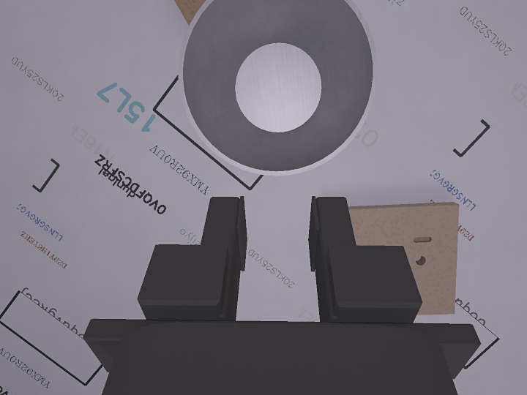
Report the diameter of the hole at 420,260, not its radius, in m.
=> 0.008 meters
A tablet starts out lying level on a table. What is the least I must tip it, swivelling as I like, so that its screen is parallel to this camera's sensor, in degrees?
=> 11°
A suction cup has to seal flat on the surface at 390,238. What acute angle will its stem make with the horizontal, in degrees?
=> 90°
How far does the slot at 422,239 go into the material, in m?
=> 0.005 meters
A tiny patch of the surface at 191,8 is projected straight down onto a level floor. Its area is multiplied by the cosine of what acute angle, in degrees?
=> 0°
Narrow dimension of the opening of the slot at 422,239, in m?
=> 0.005 meters
